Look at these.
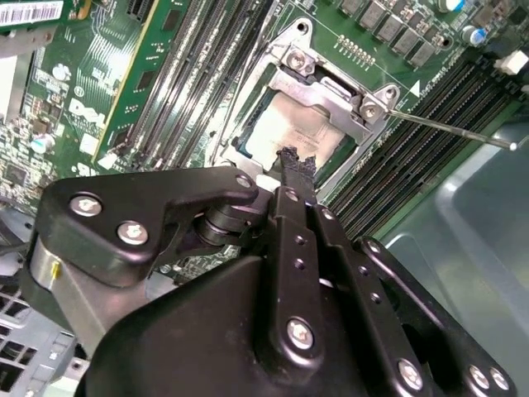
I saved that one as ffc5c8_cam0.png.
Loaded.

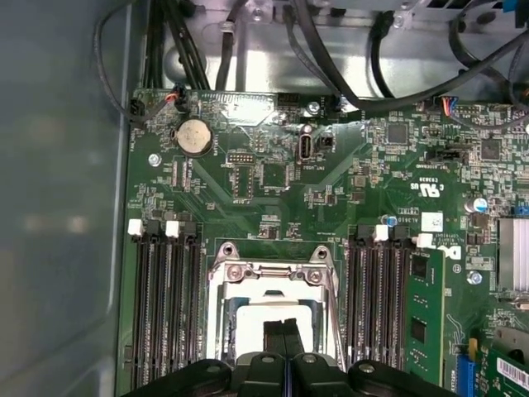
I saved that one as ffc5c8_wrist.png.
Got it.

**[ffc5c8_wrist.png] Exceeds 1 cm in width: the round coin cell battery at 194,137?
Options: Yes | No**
Yes

